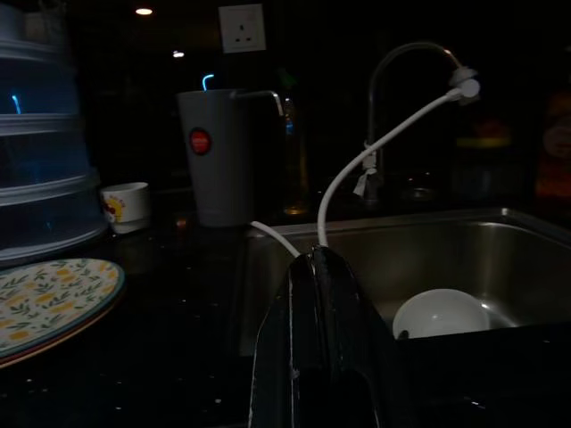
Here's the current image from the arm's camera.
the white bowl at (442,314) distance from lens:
615 mm
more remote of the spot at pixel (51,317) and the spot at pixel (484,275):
The spot at pixel (484,275)
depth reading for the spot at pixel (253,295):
521 mm
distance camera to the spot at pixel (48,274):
443 mm
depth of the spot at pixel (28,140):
629 mm
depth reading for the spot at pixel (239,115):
604 mm
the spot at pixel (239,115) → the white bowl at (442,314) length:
484 mm
